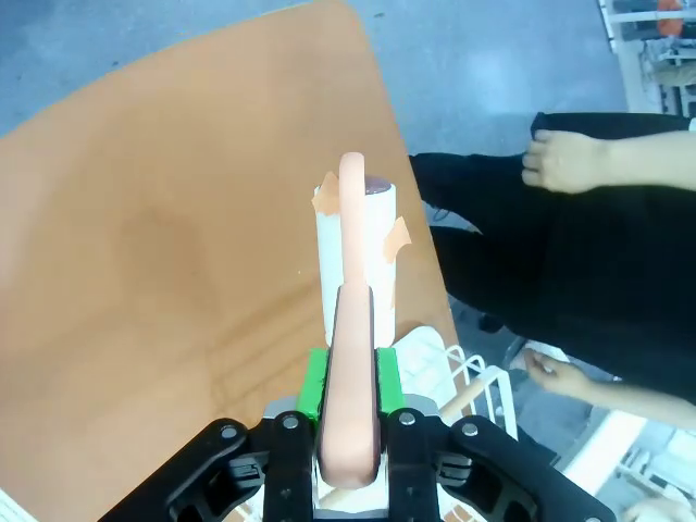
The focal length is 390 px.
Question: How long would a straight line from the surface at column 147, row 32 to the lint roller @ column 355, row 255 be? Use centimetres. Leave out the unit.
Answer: 118.6

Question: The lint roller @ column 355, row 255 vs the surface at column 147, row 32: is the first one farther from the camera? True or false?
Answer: false

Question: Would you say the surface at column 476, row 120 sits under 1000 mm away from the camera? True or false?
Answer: false

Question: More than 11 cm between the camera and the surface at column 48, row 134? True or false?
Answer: true

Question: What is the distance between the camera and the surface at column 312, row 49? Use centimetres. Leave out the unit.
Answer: 34.1

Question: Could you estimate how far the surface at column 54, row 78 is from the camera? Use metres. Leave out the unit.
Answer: 0.820

